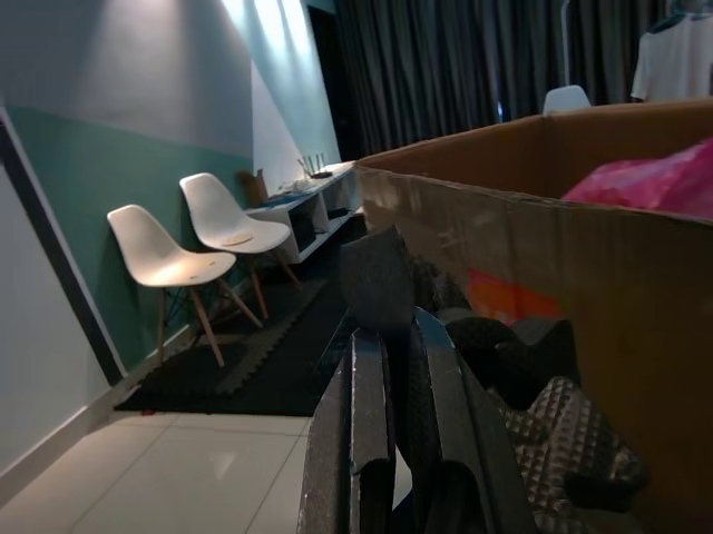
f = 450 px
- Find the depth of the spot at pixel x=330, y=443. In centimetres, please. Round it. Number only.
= 7
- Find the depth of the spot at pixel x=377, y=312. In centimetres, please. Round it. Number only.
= 10
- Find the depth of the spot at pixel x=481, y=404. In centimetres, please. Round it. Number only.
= 8
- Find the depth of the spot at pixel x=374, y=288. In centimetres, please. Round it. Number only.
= 10
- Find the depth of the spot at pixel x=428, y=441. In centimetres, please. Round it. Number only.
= 7
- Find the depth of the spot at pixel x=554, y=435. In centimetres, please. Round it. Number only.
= 11
